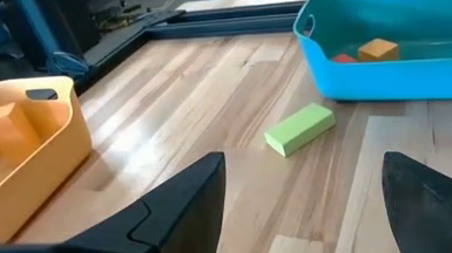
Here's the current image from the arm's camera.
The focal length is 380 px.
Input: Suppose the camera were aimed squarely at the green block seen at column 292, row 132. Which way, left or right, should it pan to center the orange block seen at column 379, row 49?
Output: Right
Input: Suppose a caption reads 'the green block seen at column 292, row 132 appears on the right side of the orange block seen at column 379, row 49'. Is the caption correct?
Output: No
